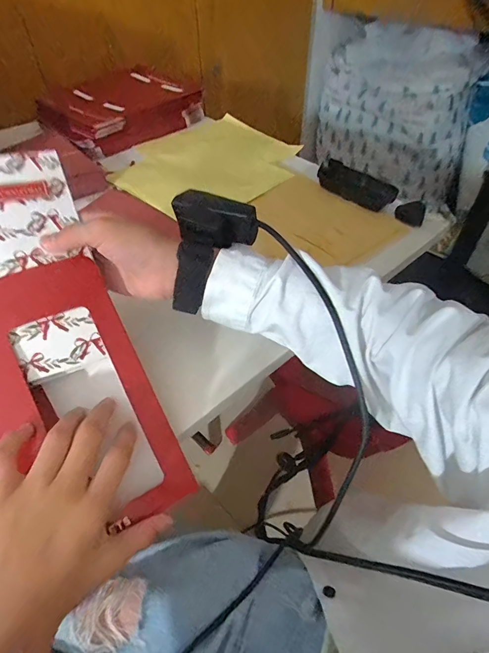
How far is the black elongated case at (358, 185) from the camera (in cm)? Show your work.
Edge pixels: (318, 169), (392, 203)
Real span: about 11.9 cm
Span in pixels = sqrt((392 - 318)^2 + (203 - 169)^2) = 81 px
Focal length: about 380 px
Depth = focal length * real span / span in pixels = 380 * 11.9 / 81 = 55.8 cm
